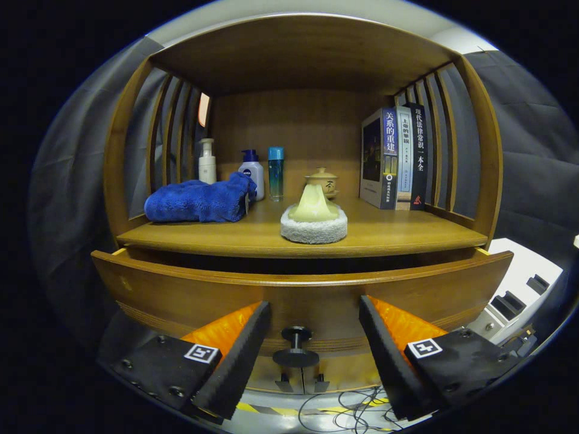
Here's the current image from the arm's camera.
[INFO] the small lidded cup at column 322, row 180 ↔ the spot at pixel column 275, row 143 distance (inches): 7.9
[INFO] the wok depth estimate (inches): No wok in view
[INFO] the spot at pixel column 152, row 207 to the spot at pixel column 171, row 126 dist (inches): 8.5
[INFO] depth to the spot at pixel column 188, row 284 (inches): 5.8
[INFO] the blue towel range from camera (inches): 11.0
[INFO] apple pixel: No apple visible
